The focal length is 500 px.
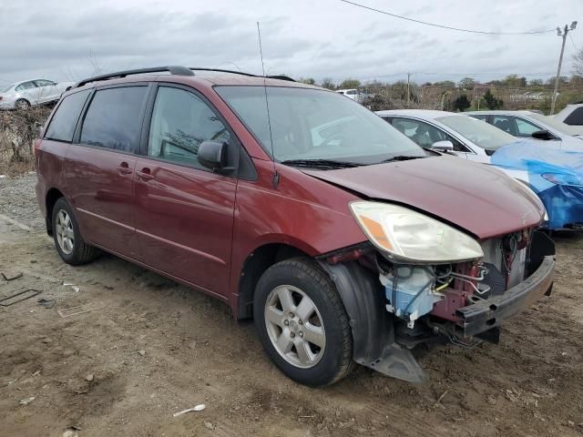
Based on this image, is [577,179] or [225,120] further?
[577,179]

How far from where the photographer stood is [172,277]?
381 cm

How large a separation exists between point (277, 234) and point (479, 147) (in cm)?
472

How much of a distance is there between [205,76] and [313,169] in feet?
4.42

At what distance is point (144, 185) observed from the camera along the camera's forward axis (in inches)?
149

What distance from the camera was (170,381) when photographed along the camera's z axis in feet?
10.1

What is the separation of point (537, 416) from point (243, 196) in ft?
6.79

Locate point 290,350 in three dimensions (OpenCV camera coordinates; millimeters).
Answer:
(-8, 804, 3035)

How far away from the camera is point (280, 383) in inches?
120

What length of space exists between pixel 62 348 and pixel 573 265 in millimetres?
4809

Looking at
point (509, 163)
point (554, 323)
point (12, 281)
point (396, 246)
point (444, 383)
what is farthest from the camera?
point (509, 163)

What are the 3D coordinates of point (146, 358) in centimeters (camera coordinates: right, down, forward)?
(-98, 95, 336)

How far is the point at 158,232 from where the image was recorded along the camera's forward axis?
375cm

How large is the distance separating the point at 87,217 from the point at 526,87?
3428 centimetres

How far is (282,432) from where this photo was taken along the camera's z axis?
259cm

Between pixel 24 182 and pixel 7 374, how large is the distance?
895 centimetres

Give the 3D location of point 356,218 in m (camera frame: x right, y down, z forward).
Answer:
(0.34, 0.00, 2.59)

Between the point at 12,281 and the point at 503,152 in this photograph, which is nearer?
the point at 12,281

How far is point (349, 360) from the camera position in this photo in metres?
2.73

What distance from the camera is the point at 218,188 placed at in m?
3.23

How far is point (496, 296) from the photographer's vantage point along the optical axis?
2705mm

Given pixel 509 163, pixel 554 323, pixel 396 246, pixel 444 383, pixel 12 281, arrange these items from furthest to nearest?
pixel 509 163
pixel 12 281
pixel 554 323
pixel 444 383
pixel 396 246

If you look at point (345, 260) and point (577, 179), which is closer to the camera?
point (345, 260)
